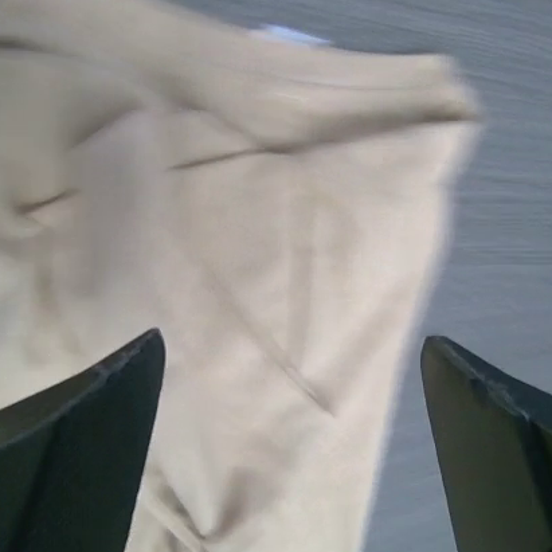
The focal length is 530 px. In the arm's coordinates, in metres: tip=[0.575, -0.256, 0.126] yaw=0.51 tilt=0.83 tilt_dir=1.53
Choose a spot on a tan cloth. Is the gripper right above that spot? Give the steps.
Tan cloth: pixel (141, 164)
Spot straight below the gripper: (189, 279)
Gap right in the image ≈ -0.018 m
Gap up in the image ≈ 0.049 m
Image right, in the arm's axes = (cos(yaw), sin(yaw)) = (cos(0.51), sin(0.51)) = (0.873, 0.488)
Image up, in the arm's axes = (-sin(yaw), cos(yaw)) = (-0.488, 0.873)
Move = gap right × image right + gap up × image up = -0.018 × (0.873, 0.488) + 0.049 × (-0.488, 0.873) = (-0.040, 0.034) m
Target = tip + move = (0.575, -0.256) + (-0.040, 0.034) = (0.535, -0.222) m
Length of the move = √((-0.040)² + 0.034²) = 0.052 m
Lined up (within 0.02 m)? 0.052 ≥ 0.02, so no
